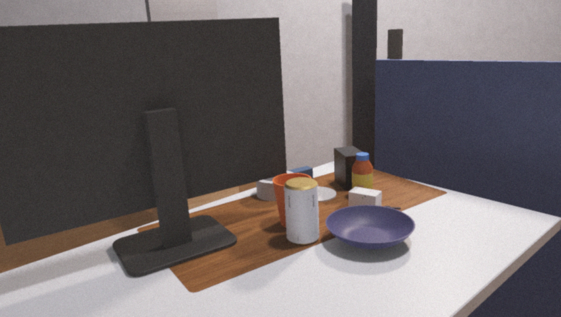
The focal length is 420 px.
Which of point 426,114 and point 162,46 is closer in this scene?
point 162,46

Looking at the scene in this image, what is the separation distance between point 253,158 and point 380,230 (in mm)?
308

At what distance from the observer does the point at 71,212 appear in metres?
0.745

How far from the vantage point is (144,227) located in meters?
0.957

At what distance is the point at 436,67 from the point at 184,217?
0.878 m

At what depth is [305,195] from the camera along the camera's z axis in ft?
2.644

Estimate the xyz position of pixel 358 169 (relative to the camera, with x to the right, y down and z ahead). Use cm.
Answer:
(18.7, 2.6, 102.3)

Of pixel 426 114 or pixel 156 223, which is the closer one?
pixel 156 223

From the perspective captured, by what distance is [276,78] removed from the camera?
3.001 feet

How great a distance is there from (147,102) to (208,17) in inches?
61.85

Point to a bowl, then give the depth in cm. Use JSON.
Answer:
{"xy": [370, 226], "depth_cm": 89.4}

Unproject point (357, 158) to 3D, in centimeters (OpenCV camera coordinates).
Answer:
(18.7, 0.1, 102.9)

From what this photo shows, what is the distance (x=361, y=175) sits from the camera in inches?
40.25

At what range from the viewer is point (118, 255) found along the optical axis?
822 mm

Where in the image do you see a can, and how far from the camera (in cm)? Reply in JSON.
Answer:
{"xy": [302, 211], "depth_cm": 81.4}

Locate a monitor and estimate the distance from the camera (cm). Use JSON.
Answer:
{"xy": [137, 128], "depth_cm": 77.6}

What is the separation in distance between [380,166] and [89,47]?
1074mm

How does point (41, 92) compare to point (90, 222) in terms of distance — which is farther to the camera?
point (90, 222)

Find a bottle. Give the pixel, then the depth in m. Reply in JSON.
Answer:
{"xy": [362, 172], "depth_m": 1.019}

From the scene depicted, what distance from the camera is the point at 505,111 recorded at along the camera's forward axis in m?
1.150

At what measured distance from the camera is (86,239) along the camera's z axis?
101.71 inches
